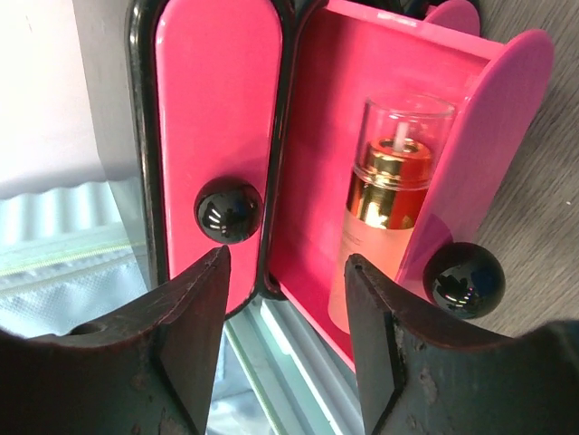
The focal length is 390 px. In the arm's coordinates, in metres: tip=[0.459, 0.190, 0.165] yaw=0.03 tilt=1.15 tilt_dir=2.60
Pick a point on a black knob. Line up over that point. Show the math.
Black knob: pixel (462, 276)
Going straight down, the gripper lands at: (522, 206)
Error right in the picture ≈ 0.036 m, after correcting for the viewing angle (in raw pixels, the point is left of the landing spot)
Error up in the picture ≈ -0.003 m
Picture right, in the arm's axes = (cos(yaw), sin(yaw)) = (cos(0.03), sin(0.03)) = (1.000, 0.030)
Picture up, in the arm's axes = (-sin(yaw), cos(yaw)) = (-0.030, 1.000)
Move = error right × picture right + error up × picture up = 0.036 × (1.000, 0.030) + (-0.003) × (-0.030, 1.000) = (0.036, -0.002) m
Goal = tip + move = (0.459, 0.190) + (0.036, -0.002) = (0.495, 0.188) m
Distance to move = √(0.036² + (-0.002)²) = 0.036 m
Lined up before moving (within 0.02 m)? 0.036 ≥ 0.02, so no
